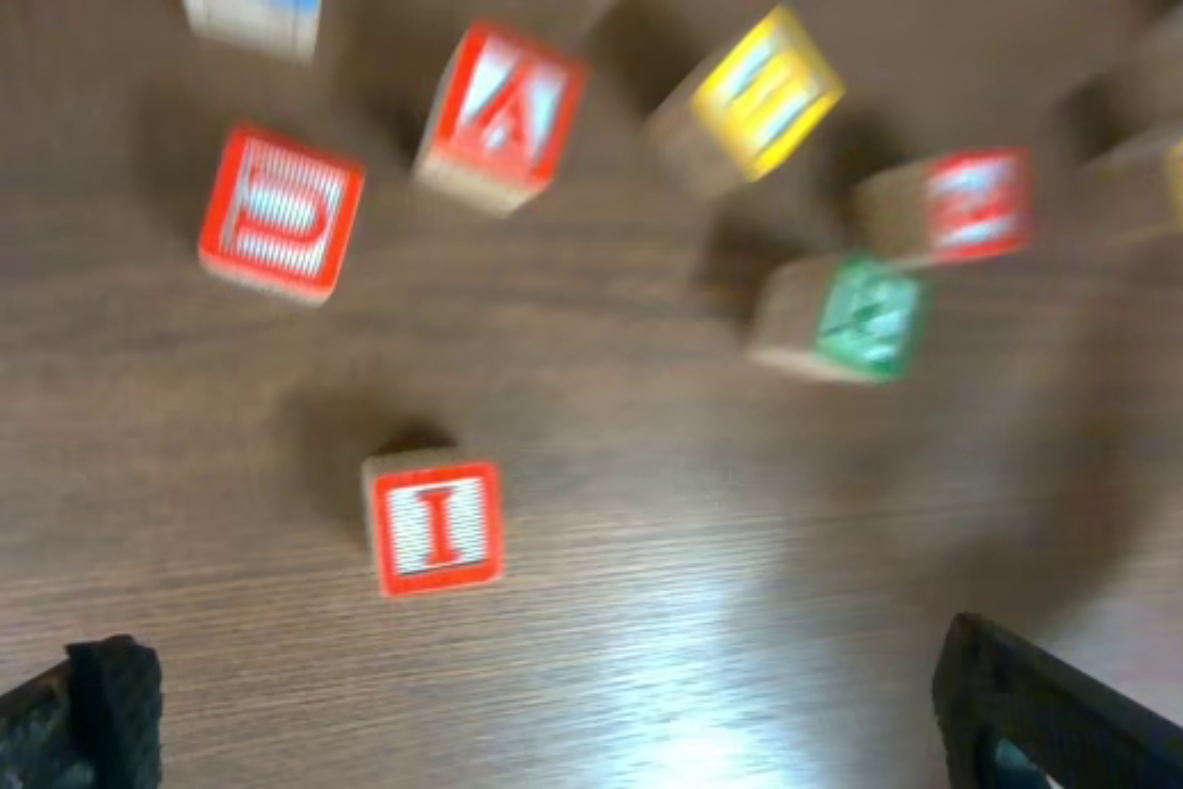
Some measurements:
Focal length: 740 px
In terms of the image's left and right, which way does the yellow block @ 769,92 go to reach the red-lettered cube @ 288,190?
Left
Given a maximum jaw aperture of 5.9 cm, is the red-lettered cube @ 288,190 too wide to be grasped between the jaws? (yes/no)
No
